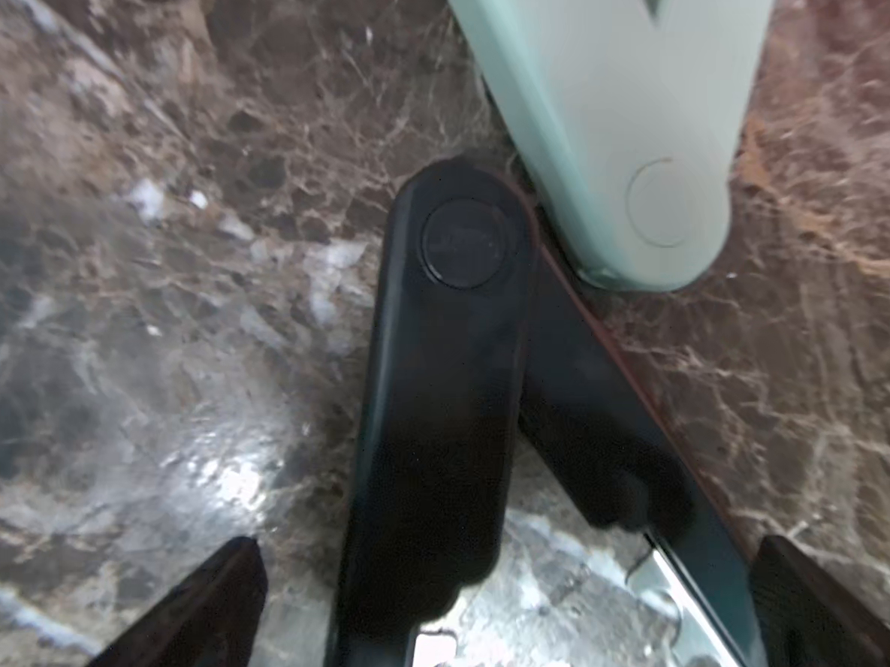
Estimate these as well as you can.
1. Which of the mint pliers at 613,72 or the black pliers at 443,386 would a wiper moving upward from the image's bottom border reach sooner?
The black pliers.
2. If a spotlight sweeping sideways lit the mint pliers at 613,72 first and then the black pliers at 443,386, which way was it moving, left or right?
Left.
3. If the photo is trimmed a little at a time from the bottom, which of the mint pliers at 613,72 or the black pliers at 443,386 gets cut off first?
The black pliers.
